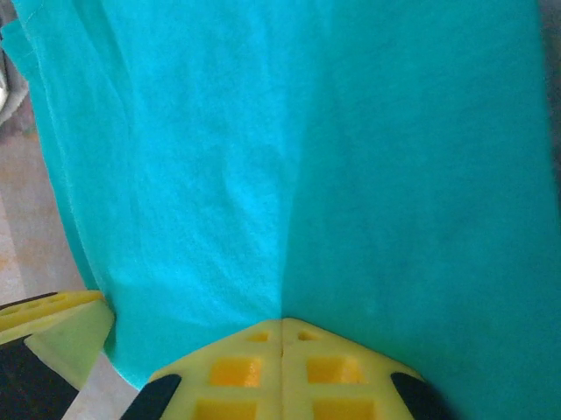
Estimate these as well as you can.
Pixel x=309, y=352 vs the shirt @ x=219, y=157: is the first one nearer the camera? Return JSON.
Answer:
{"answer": true}
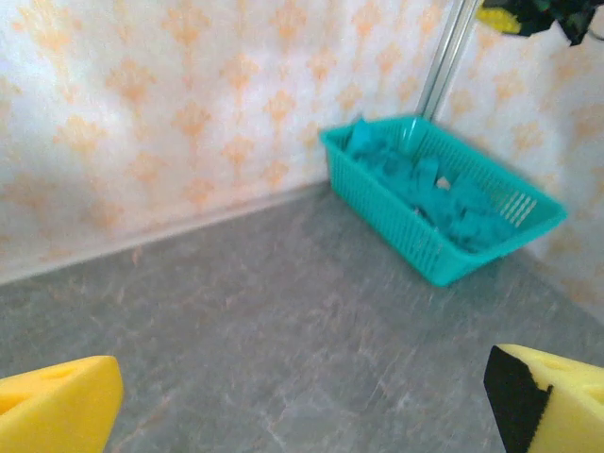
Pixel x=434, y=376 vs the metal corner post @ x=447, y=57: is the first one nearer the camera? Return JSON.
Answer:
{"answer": true}
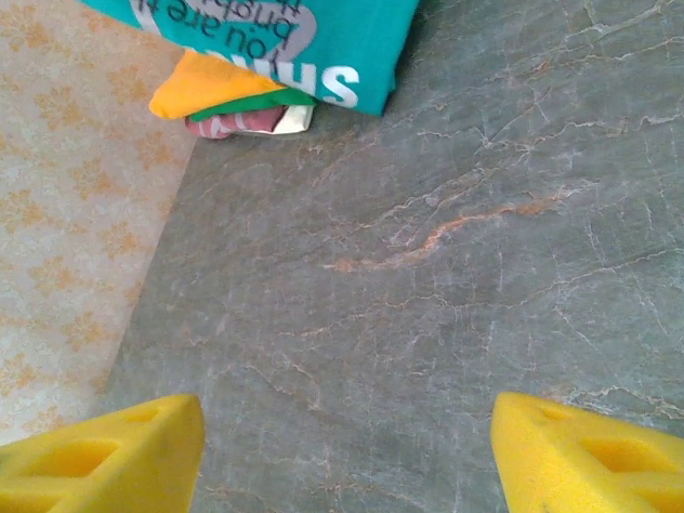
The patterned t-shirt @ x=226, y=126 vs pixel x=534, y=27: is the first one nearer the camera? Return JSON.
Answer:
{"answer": false}
